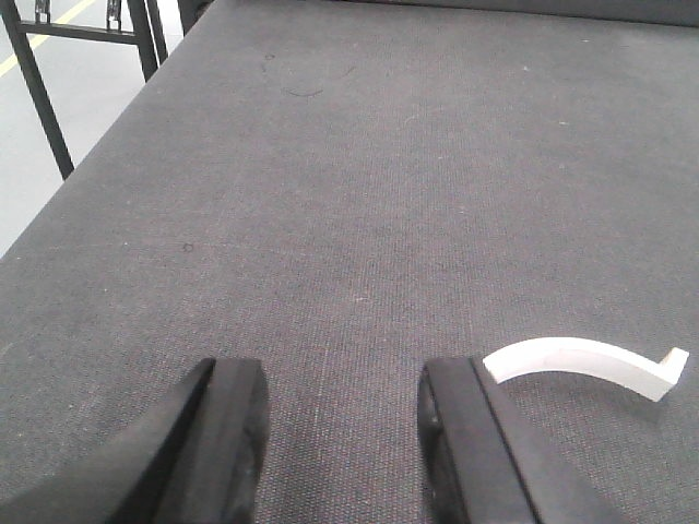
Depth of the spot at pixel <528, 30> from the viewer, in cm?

68.2 cm

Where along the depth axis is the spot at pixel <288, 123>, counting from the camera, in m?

0.508 m

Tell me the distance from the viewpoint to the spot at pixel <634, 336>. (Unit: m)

0.339 m

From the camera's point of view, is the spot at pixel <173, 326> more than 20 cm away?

yes

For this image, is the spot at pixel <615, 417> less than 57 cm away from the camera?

yes

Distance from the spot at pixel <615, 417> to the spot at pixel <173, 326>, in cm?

25.9 cm

